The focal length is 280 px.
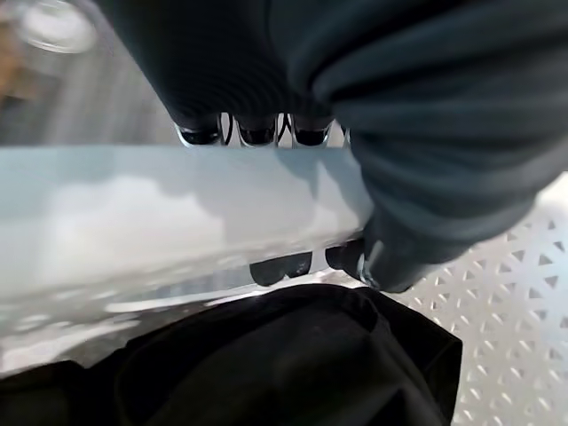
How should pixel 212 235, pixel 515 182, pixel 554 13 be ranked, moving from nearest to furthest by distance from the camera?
pixel 554 13 → pixel 515 182 → pixel 212 235

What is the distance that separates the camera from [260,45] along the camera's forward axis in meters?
0.065

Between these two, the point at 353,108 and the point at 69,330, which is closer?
the point at 353,108

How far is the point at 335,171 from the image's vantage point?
0.086 m

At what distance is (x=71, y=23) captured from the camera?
658mm

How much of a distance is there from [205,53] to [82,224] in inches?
1.92

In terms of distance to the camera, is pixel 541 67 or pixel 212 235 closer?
pixel 541 67

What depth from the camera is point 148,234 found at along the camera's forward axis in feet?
0.219

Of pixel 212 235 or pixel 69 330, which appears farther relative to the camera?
pixel 69 330

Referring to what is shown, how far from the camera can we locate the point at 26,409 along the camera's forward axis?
113 millimetres

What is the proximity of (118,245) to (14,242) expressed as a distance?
0.068 feet

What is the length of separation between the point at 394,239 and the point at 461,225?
0.016 meters

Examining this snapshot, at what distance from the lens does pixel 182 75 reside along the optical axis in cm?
7.1

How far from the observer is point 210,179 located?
0.073m

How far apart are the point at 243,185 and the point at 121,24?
0.140 ft

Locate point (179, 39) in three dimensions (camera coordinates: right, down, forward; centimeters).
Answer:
(-2.5, -4.3, 6.2)

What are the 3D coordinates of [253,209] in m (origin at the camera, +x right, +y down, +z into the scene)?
(-0.010, -0.006, 0.077)

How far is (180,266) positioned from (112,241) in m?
0.018

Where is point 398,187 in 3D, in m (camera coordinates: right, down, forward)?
(0.026, -0.010, 0.066)

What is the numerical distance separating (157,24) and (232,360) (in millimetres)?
127

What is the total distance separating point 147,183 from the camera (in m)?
0.068

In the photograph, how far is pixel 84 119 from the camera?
0.644 meters

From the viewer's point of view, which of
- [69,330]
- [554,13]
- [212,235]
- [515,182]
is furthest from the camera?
[69,330]
